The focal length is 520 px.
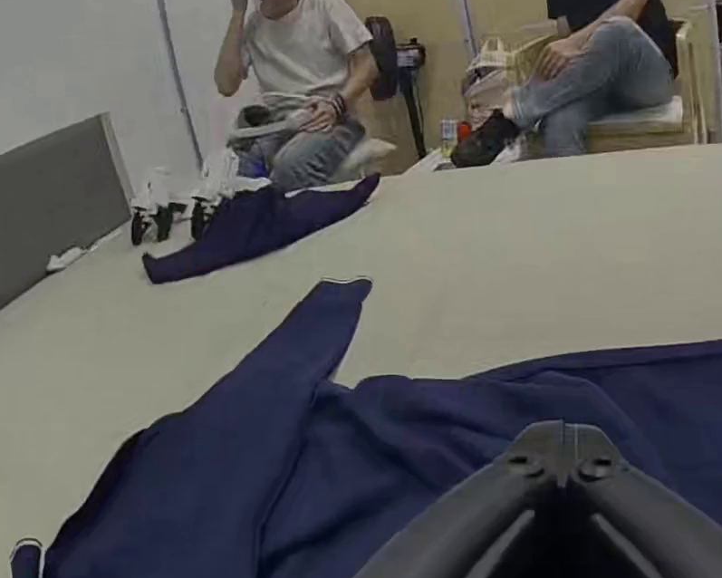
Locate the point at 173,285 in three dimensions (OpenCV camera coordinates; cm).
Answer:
(-37.6, 0.3, 101.2)

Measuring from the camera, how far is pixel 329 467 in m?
0.415

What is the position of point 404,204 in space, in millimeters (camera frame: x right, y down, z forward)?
(84, -167, 1020)

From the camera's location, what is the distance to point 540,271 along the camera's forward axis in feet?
2.026

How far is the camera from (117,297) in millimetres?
1061

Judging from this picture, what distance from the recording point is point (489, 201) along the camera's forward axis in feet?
2.935

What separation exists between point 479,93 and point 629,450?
5.711 feet

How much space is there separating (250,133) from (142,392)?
107.9 cm

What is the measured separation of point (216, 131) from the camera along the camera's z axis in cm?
217.5

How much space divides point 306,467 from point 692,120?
1.355m

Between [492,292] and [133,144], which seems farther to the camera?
[133,144]

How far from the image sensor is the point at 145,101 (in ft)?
6.131

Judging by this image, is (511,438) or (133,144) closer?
(511,438)

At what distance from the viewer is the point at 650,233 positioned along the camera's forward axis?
60.4cm

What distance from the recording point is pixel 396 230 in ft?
2.939

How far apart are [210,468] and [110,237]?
1.419 m

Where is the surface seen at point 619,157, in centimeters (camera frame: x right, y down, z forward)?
(50.7, -26.3, 91.0)

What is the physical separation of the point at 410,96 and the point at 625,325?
179.2 centimetres

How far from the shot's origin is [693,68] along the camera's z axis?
1.150 metres

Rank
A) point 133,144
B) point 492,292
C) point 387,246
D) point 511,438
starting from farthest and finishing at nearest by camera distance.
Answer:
point 133,144
point 387,246
point 492,292
point 511,438

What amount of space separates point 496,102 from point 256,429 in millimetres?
1676

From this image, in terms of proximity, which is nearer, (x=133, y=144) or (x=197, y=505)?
(x=197, y=505)

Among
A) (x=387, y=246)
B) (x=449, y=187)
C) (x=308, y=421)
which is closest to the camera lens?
(x=308, y=421)
